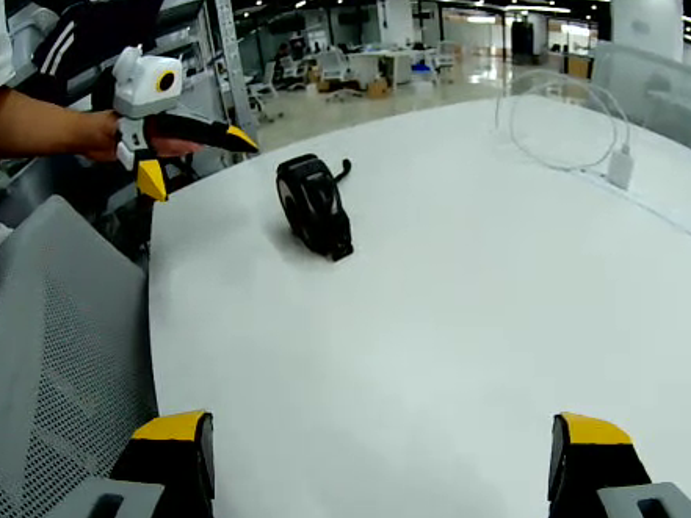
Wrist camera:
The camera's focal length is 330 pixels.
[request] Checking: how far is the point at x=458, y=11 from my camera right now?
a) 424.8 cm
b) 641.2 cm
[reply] a
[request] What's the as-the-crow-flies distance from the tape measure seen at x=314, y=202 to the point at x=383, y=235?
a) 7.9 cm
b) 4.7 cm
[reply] a
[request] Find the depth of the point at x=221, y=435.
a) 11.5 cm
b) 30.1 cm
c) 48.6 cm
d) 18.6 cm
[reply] d
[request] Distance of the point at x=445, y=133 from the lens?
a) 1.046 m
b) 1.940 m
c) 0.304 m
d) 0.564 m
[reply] d
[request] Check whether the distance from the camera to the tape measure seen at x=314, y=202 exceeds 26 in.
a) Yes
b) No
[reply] b
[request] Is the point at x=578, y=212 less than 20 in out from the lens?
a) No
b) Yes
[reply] b
